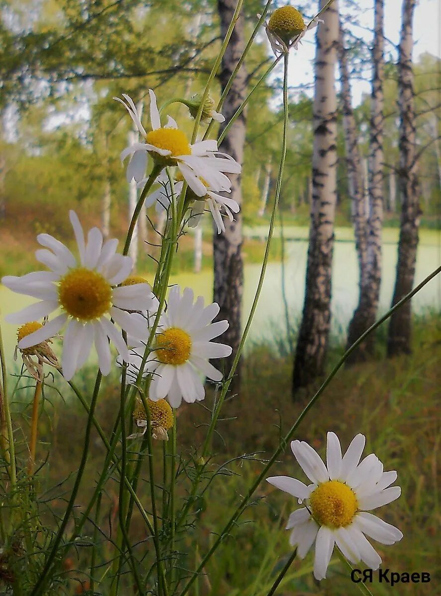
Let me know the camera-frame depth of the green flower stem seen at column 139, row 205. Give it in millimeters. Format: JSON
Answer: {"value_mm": 212}
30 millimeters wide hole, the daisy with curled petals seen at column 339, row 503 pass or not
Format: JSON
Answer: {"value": false}
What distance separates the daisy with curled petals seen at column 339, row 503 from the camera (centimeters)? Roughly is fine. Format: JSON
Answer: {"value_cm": 25}
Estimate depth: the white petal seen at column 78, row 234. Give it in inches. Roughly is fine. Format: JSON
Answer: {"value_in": 8}
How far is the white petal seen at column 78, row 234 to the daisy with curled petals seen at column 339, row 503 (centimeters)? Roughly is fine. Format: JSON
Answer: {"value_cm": 12}
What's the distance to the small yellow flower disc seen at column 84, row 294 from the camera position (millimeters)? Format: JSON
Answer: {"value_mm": 207}
